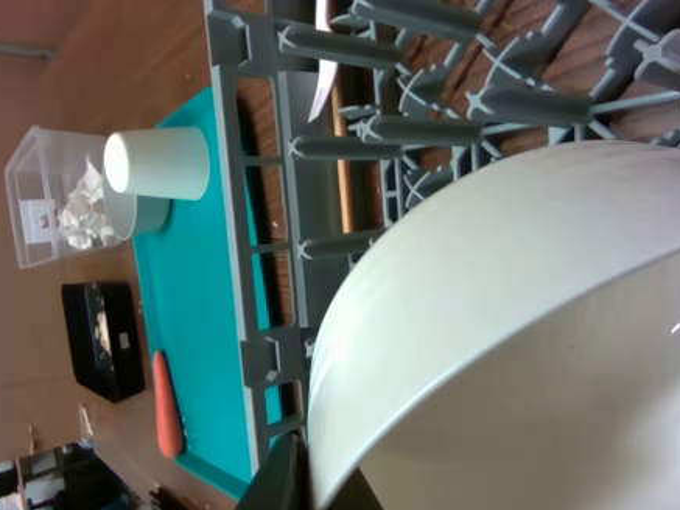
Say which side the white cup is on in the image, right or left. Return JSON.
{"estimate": "left"}
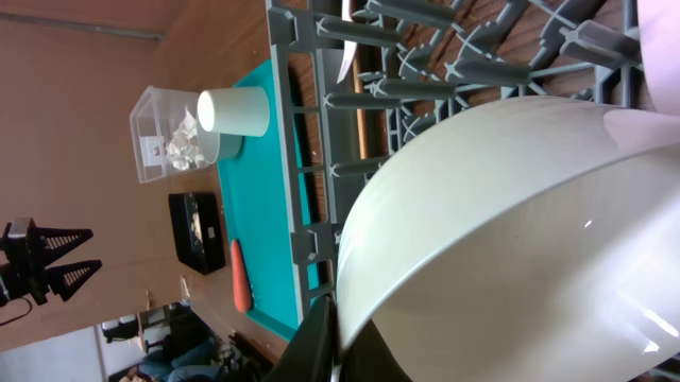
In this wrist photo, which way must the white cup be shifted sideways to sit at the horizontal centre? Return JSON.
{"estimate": "right"}
